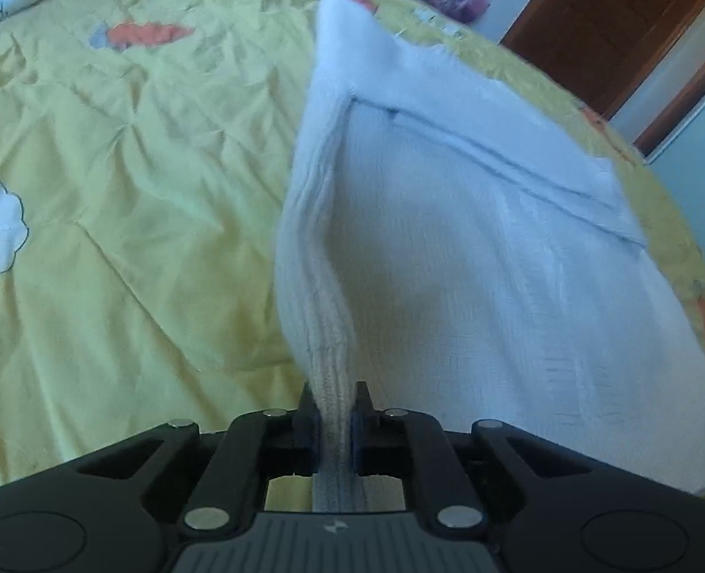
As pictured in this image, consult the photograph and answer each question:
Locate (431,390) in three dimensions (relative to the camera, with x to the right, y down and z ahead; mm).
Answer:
(39, 50, 203)

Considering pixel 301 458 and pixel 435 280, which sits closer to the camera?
pixel 301 458

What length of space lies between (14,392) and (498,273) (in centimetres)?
28.5

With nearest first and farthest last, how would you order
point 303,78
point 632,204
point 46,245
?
point 46,245 → point 303,78 → point 632,204

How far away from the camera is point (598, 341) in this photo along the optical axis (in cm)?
30.2

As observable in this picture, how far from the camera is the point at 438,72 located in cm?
43.0

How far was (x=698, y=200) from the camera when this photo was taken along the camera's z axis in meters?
1.091

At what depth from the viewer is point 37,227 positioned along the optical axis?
0.165 meters

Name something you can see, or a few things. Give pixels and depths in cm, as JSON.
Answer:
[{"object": "yellow bedspread", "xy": [80, 164], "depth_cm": 19.1}, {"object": "small white knitted garment", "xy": [484, 262], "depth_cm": 28.4}, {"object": "brown door", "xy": [628, 2], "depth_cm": 165.7}]

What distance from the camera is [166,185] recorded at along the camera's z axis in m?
0.211

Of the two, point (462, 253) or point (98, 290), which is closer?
point (98, 290)

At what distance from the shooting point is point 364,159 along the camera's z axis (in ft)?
0.941

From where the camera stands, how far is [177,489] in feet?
0.239

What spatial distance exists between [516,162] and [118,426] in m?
0.382

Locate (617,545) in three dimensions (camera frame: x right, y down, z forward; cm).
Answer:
(4.0, 3.9, 4.7)

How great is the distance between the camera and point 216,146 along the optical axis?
241 mm

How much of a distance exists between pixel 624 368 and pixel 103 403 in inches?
14.15

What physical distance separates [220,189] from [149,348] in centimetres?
10.0
